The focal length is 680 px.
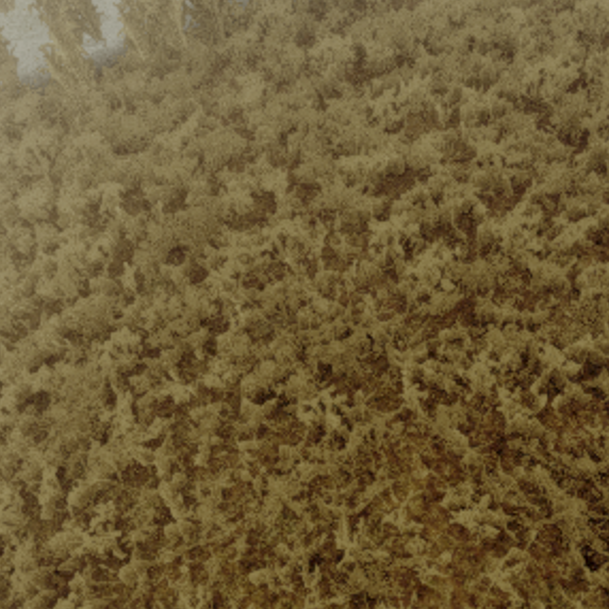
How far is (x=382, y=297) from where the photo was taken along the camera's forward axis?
8.29 m

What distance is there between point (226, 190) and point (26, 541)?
17.0ft

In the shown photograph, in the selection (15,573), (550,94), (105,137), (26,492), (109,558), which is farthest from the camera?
(105,137)

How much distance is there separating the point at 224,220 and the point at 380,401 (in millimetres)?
3282

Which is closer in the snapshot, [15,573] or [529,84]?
[15,573]

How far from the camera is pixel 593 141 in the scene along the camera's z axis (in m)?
8.57

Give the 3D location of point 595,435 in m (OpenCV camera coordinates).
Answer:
(2.62, 1.21, 6.81)

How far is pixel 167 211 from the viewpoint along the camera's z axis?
9.44m

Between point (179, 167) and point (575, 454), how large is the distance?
578 centimetres

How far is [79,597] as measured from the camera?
704 centimetres

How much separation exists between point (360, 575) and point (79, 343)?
4498 millimetres

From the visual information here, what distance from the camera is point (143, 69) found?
10.8m

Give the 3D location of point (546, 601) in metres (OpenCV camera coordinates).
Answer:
(2.10, 2.66, 6.58)

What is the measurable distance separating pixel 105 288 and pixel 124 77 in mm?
4018

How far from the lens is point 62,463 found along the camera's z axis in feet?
25.1

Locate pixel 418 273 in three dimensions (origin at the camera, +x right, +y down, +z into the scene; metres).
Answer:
(1.21, -0.36, 7.89)

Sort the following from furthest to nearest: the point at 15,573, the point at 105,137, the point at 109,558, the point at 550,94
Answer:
the point at 105,137, the point at 550,94, the point at 109,558, the point at 15,573

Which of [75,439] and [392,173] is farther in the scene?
[392,173]

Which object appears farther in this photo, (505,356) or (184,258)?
(184,258)

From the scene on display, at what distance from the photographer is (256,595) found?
6.86 metres

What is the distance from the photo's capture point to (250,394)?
25.9 ft

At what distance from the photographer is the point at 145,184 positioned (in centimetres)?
945

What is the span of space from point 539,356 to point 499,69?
435cm
